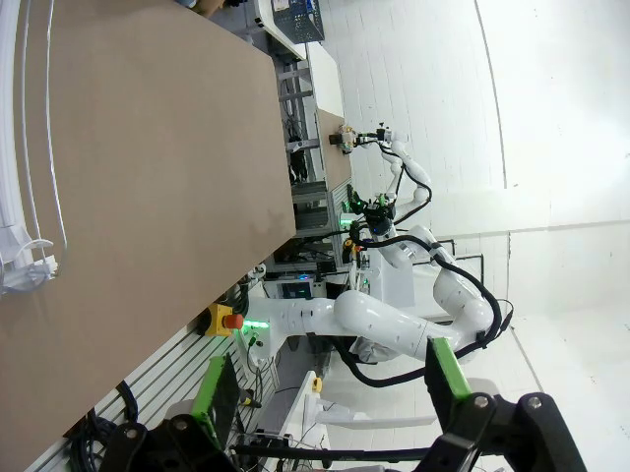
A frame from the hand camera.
(1) Of the dispenser @ (25, 196) and the spot at (426, 433), is the latter farther from the camera? Reply YES or NO.
Solution: YES
(2) depth check: the spot at (405, 24) beyond the spot at (283, 265)? Reply YES or NO.
Solution: YES
(3) So how far away from us is the spot at (241, 246) in this picture, in m?
Solution: 0.79 meters
(4) Compute the norm of the vector from the dispenser @ (25, 196) to the spot at (283, 265). Answer in m.
Solution: 2.61 meters
(5) Give me the range from the camera to the spot at (335, 88). Answer in m.
Solution: 2.98 meters
